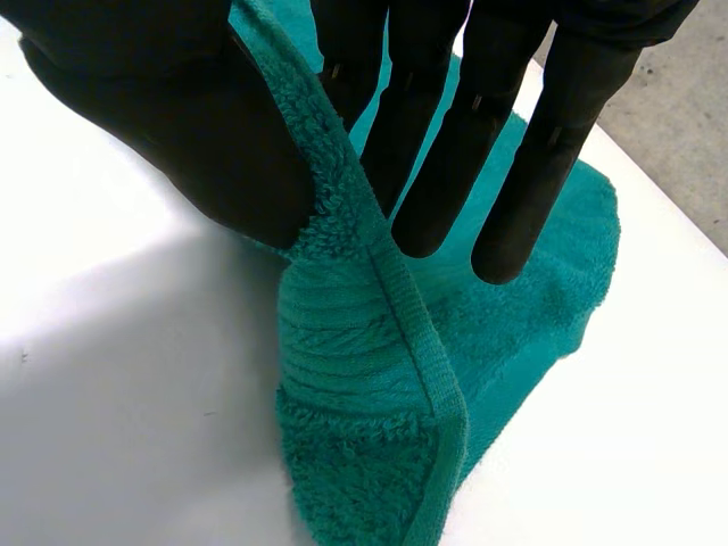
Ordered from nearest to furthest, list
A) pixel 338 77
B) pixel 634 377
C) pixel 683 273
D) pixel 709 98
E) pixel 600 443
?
pixel 338 77
pixel 600 443
pixel 634 377
pixel 683 273
pixel 709 98

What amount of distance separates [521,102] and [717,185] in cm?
27.9

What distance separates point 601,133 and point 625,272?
306mm

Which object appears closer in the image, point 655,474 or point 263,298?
point 263,298

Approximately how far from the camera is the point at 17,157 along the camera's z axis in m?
0.14

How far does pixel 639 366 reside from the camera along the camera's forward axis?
0.26 metres

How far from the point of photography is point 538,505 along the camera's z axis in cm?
16.7

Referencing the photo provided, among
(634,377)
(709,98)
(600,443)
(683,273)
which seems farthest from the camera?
(709,98)

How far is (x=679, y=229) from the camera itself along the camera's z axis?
491mm

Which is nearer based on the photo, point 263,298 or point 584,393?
point 263,298

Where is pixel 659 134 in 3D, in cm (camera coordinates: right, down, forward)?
(36.6, -16.5, 54.3)

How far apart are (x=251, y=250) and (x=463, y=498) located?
0.11m

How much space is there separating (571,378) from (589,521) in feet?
0.22

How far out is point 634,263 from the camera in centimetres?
35.2

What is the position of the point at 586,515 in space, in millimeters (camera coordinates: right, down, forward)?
(90, 98, 176)

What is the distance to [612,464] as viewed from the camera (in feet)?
0.66

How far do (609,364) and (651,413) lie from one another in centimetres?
3.3

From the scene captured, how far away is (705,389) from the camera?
0.950 ft

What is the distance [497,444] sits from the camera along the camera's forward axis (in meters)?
0.17

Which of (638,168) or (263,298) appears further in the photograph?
(638,168)

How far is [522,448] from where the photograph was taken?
0.587ft

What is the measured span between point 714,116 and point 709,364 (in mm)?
343

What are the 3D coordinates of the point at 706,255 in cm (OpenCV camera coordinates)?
(38.3, -1.5, 49.0)
